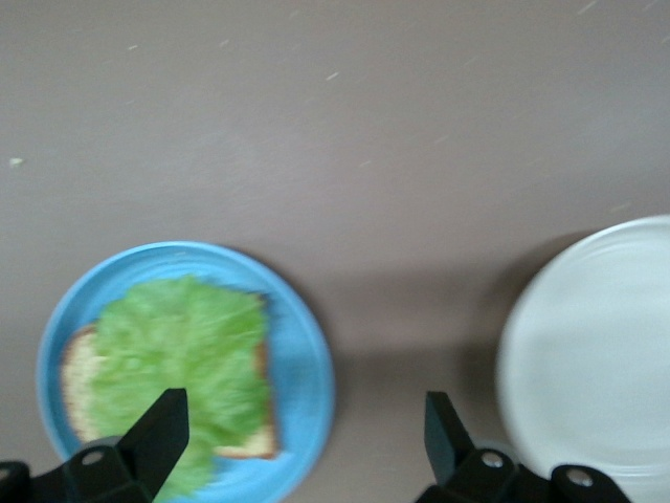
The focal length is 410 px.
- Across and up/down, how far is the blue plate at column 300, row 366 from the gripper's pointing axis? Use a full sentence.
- To line the gripper up with the blue plate at column 300, row 366 in its own frame, it should move 1.2 cm left and 2.6 cm down.
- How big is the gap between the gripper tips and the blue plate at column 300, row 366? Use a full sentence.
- From the end effector fingertips to the blue plate at column 300, row 366 it is 10.5 cm.
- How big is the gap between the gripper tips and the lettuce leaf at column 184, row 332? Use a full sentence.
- From the end effector fingertips to the lettuce leaf at column 184, row 332 it is 12.2 cm.
